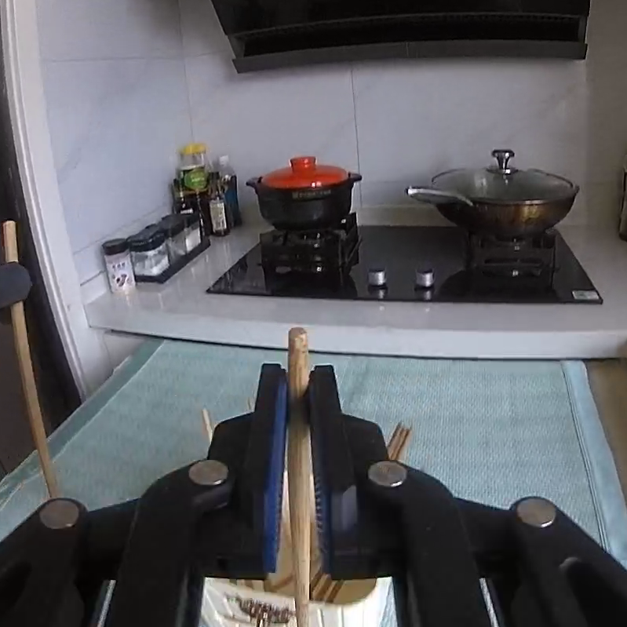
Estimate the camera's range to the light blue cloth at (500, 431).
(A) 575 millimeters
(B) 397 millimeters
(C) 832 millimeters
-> A
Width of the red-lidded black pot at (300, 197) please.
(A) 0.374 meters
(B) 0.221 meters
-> B
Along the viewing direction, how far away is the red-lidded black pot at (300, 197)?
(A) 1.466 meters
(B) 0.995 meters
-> B
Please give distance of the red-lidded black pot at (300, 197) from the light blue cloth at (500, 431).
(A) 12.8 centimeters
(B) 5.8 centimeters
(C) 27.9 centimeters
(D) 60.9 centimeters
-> D
